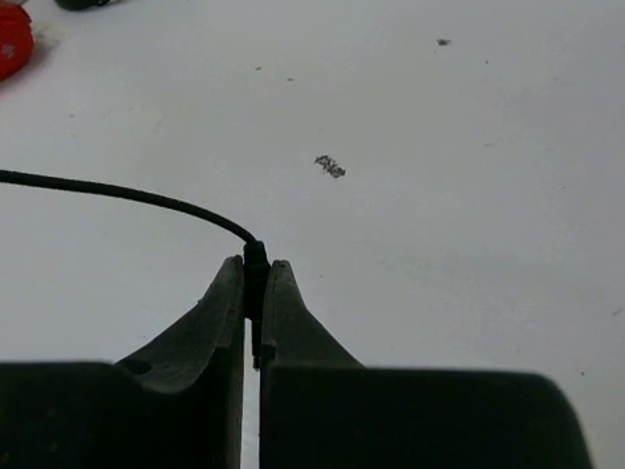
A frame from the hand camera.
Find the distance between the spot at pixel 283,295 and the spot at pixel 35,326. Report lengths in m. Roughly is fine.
0.32 meters.
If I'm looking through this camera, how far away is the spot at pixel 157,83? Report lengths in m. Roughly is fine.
0.50 meters.
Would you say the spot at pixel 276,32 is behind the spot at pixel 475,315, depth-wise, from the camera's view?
Yes.
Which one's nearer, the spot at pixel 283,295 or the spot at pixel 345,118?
The spot at pixel 283,295.
